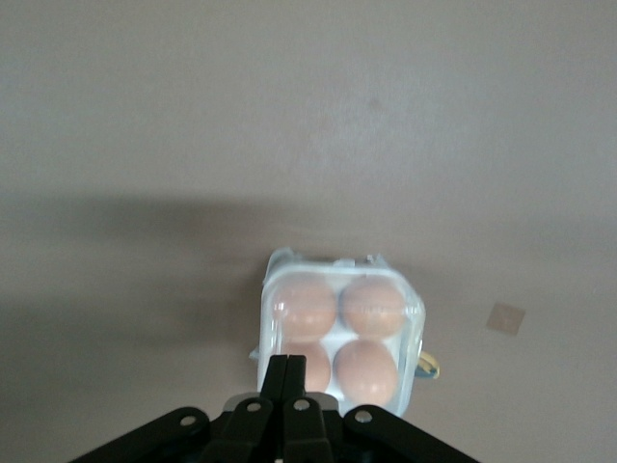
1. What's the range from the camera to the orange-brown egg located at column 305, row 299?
Somewhere near 231 mm.
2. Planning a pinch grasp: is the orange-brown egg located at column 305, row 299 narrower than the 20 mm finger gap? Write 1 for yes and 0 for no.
0
